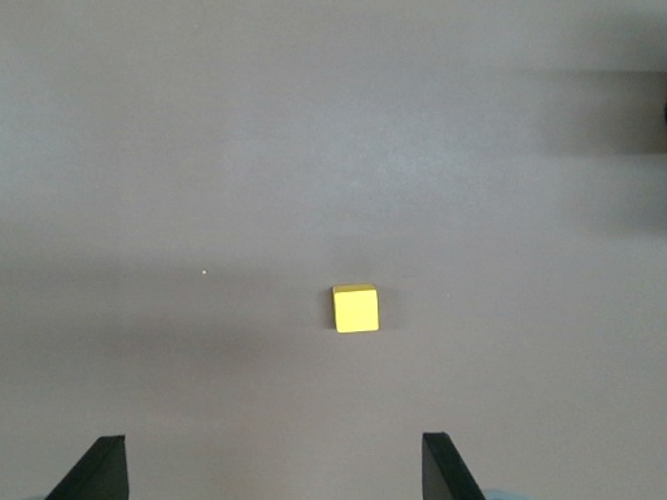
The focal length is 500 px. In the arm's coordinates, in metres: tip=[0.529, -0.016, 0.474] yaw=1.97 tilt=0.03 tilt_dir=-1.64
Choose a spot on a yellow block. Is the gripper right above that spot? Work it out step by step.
Yellow block: at (354, 311)
Spot straight below the gripper: (305, 268)
Gap right in the picture ≈ 0.059 m
Gap up in the picture ≈ -0.046 m
Picture right, in the arm's axes = (cos(yaw), sin(yaw)) = (cos(1.97), sin(1.97)) = (-0.389, 0.921)
Picture up, in the arm's axes = (-sin(yaw), cos(yaw)) = (-0.921, -0.389)
Move = gap right × picture right + gap up × picture up = 0.059 × (-0.389, 0.921) + (-0.046) × (-0.921, -0.389) = (0.019, 0.072) m
New position = tip + move = (0.529, -0.016) + (0.019, 0.072) = (0.548, 0.056) m
Length of the move = √(0.019² + 0.072²) = 0.074 m
Lined up (within 0.02 m)? 0.074 ≥ 0.02, so no
